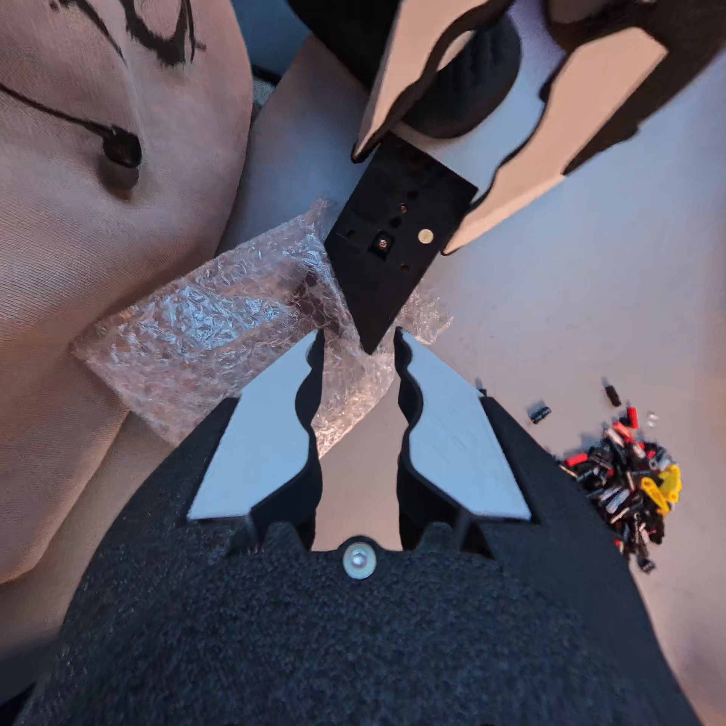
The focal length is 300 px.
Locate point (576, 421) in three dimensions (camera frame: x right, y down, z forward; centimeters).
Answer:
(15.8, 4.3, 22.6)

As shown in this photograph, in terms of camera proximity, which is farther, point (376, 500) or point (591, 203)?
point (591, 203)

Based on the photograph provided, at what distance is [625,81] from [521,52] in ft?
0.626

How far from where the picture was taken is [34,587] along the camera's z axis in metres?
0.158

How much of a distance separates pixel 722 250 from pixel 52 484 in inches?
19.52

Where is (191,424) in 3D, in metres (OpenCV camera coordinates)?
(-0.086, 0.031, 0.153)

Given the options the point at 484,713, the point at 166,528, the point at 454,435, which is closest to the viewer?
the point at 484,713

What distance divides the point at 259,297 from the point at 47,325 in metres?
0.080

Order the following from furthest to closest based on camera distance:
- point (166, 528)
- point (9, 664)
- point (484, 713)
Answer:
point (9, 664) > point (166, 528) > point (484, 713)

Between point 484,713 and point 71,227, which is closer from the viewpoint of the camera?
point 484,713

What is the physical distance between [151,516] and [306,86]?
0.275 meters

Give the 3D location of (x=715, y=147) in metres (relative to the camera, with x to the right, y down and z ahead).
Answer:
(0.327, -0.200, 0.282)

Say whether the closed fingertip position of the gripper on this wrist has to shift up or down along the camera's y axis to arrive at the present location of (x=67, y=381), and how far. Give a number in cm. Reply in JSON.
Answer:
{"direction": "down", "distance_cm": 2.2}

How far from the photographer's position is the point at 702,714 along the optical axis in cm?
22.0

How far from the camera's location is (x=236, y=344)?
15.5cm

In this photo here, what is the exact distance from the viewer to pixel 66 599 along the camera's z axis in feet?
0.523

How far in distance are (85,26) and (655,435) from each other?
390mm

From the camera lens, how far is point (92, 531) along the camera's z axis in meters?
0.165

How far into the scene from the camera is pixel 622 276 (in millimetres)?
248

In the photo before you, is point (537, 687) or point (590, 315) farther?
point (590, 315)

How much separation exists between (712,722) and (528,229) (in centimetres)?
38.5

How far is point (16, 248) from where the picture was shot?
97 millimetres

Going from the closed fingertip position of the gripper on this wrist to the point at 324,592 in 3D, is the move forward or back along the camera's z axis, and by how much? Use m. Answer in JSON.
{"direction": "back", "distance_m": 0.105}

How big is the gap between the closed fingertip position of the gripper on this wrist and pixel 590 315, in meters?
0.199

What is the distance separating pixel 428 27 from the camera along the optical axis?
0.399 feet

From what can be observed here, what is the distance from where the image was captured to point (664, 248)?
25.9cm

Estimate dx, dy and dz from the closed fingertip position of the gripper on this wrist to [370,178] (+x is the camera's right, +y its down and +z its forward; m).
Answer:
(0.004, -0.083, 0.008)
